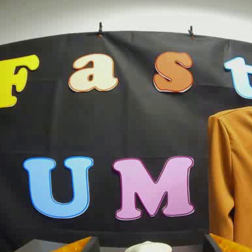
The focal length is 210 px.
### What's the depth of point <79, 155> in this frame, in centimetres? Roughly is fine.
Roughly 92 cm.

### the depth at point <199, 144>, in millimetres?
I'd say 959 mm.

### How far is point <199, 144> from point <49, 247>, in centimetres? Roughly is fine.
Somewhere around 80 cm.

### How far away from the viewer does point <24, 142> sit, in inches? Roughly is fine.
36 in from the camera.

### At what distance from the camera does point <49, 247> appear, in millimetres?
498 mm, roughly.

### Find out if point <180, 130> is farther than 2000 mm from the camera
nope

